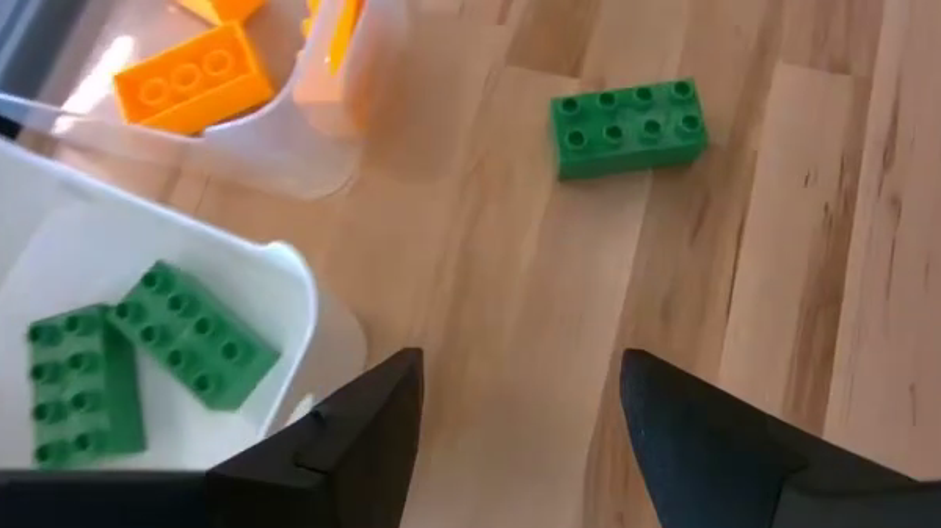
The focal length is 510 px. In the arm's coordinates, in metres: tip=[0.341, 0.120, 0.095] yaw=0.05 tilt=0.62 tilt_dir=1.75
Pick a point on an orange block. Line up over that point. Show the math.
Orange block: pixel (201, 83)
Spot straight below the gripper: (534, 399)
Error right in the picture ≈ -0.151 m
Error up in the picture ≈ 0.145 m
Picture right, in the arm's axes = (cos(yaw), sin(yaw)) = (cos(0.05), sin(0.05)) = (0.999, 0.050)
Picture up, in the arm's axes = (-sin(yaw), cos(yaw)) = (-0.050, 0.999)
Move = error right × picture right + error up × picture up = -0.151 × (0.999, 0.050) + 0.145 × (-0.050, 0.999) = (-0.158, 0.137) m
Target = tip + move = (0.341, 0.120) + (-0.158, 0.137) = (0.183, 0.257) m
Distance to move = √((-0.158)² + 0.137²) = 0.209 m
Lined up already (within 0.02 m)? 0.209 ≥ 0.02, so no
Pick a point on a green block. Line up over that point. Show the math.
Green block: pixel (629, 130)
Spot straight below the gripper: (534, 399)
Error right in the picture ≈ 0.045 m
Error up in the picture ≈ 0.112 m
Picture right, in the arm's axes = (cos(yaw), sin(yaw)) = (cos(0.05), sin(0.05)) = (0.999, 0.050)
Picture up, in the arm's axes = (-sin(yaw), cos(yaw)) = (-0.050, 0.999)
Move = error right × picture right + error up × picture up = 0.045 × (0.999, 0.050) + 0.112 × (-0.050, 0.999) = (0.039, 0.114) m
Target = tip + move = (0.341, 0.120) + (0.039, 0.114) = (0.380, 0.234) m
Distance to move = √(0.039² + 0.114²) = 0.120 m
Lined up already (within 0.02 m)? 0.120 ≥ 0.02, so no
